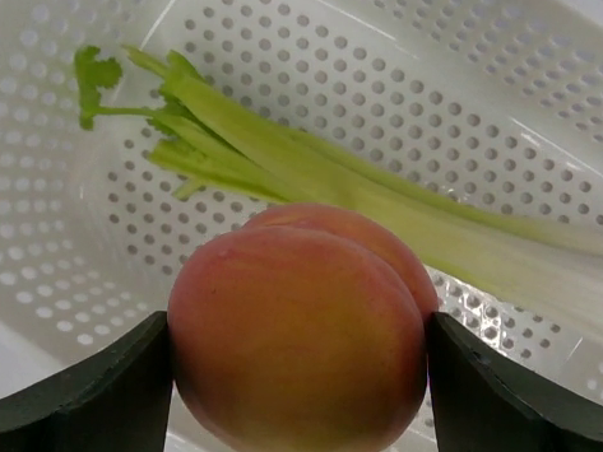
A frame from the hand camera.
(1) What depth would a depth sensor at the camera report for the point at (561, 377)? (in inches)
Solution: 10.7
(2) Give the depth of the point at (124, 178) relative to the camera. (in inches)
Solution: 11.4
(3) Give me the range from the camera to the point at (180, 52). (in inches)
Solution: 11.1
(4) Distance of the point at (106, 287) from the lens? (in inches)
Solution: 11.0
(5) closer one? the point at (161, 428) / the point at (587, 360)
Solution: point at (161, 428)
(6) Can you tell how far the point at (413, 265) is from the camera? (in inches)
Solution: 5.4
